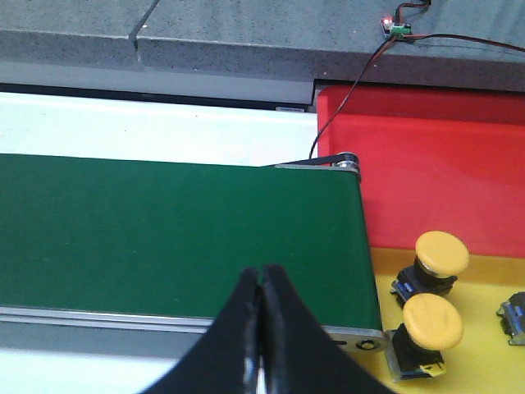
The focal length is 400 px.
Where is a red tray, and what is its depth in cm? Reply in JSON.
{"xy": [440, 152], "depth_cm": 48.8}
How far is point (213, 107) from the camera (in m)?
0.55
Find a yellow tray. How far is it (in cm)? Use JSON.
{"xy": [484, 364], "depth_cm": 31.7}
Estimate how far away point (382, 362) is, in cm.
31.7
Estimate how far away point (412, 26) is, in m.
0.52
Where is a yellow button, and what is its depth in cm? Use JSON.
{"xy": [432, 320], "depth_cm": 26.3}
